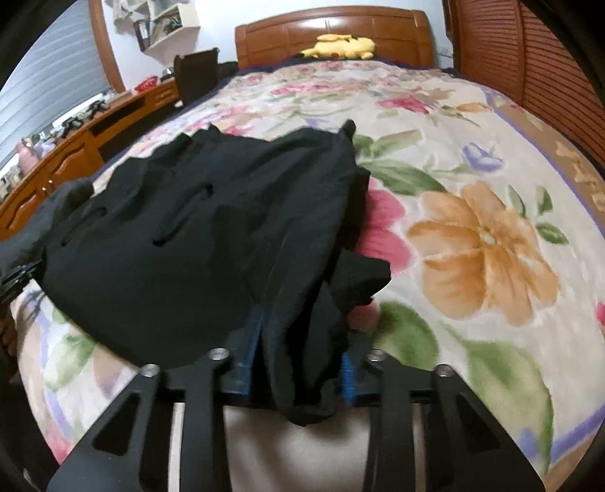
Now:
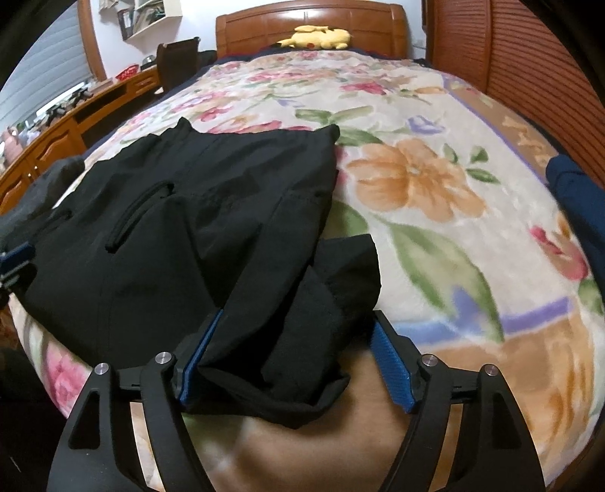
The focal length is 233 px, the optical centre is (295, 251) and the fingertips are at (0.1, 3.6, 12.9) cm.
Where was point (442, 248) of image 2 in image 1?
[520, 374]
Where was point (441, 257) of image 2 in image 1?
[517, 392]
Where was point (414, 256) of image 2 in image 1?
[491, 400]
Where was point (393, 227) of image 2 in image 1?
[470, 349]
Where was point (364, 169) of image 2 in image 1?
[431, 239]
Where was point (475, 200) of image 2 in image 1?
[550, 277]
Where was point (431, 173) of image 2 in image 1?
[504, 238]
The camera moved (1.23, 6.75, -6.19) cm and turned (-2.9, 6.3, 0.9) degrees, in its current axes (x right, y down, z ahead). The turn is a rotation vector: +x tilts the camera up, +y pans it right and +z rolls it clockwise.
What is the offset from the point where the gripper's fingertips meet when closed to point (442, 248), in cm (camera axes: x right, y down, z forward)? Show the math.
Match in image 1: (520, 374)
Lens distortion: too large to triangulate
Estimated depth ≈ 15.2 cm
Right of the camera ≈ 11.2 cm
Down from the camera ≈ -0.2 cm
From the fingertips = (right, down, depth) - fingertips = (11.2, -0.2, 15.2) - (0.1, 3.6, 12.9) = (11.1, -3.8, 2.3) cm
Would closing now pinch that exact spot? no
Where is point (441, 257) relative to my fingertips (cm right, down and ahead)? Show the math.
Match in image 1: (517, 392)
Lens distortion: too large to triangulate
Estimated depth ≈ 14.5 cm
Right of the camera ≈ 10.5 cm
Down from the camera ≈ 0.5 cm
From the fingertips = (right, down, depth) - fingertips = (10.5, 0.5, 14.5) - (0.1, 3.6, 12.9) = (10.4, -3.1, 1.6) cm
Would closing now pinch that exact spot? no
